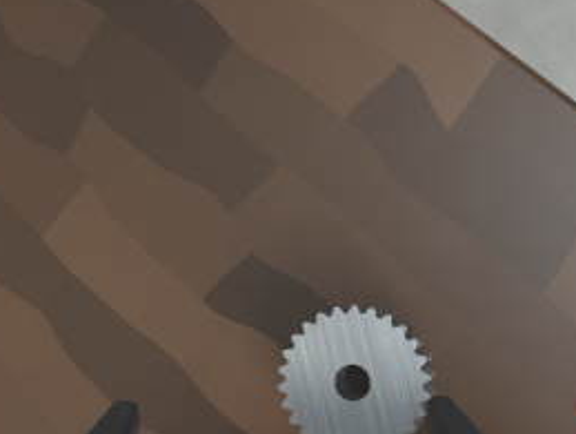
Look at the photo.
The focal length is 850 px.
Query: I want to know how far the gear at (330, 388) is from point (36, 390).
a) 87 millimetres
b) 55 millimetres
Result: a
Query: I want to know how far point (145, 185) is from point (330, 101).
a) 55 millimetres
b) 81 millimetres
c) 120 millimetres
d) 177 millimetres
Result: a
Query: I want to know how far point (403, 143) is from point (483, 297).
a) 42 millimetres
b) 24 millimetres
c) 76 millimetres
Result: a
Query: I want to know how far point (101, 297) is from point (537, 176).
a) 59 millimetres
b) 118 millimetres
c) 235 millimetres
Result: b
